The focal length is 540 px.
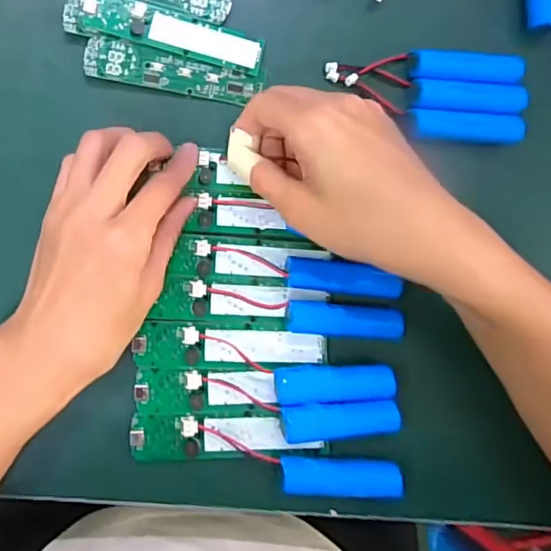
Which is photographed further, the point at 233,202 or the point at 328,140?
the point at 233,202

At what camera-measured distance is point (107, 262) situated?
0.866ft

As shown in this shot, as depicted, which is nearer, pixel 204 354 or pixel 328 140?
pixel 328 140

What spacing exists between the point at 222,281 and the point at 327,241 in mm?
79

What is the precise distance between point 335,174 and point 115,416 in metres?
0.201

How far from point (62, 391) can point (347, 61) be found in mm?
265

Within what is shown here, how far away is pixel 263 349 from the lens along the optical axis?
0.346 m

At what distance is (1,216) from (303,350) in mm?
203

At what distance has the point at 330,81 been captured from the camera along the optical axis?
34.1 centimetres

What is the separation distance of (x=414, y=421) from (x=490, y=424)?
0.039 meters

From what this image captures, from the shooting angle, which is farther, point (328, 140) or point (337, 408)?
point (337, 408)

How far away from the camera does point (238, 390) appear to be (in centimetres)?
34.4

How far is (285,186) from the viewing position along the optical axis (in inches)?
11.49

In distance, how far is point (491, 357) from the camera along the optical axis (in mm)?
332

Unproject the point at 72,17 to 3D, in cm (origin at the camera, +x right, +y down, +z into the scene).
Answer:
(-12.4, -15.8, 28.8)

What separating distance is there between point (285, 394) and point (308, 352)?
0.029 m

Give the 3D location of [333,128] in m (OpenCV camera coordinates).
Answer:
(0.027, -0.073, 0.264)

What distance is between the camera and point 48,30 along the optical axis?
11.49 inches

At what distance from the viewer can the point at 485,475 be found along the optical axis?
1.229ft

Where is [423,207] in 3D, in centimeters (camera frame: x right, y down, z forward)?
(6.6, -3.5, 27.0)

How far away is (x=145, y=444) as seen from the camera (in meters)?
0.334
